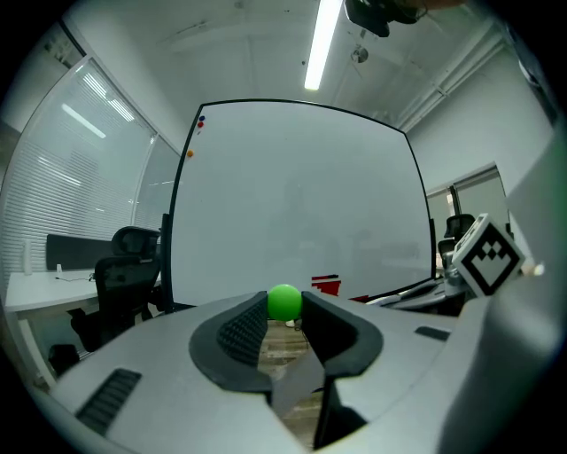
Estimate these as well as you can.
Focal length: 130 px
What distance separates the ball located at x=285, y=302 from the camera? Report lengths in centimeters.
10.6

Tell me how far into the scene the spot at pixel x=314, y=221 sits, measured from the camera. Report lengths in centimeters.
43.5

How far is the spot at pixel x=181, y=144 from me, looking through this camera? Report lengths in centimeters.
179.7

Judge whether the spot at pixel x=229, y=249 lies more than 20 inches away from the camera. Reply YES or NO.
NO

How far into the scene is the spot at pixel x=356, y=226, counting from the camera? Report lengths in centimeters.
44.7

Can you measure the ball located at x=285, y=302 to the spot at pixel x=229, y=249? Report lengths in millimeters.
336

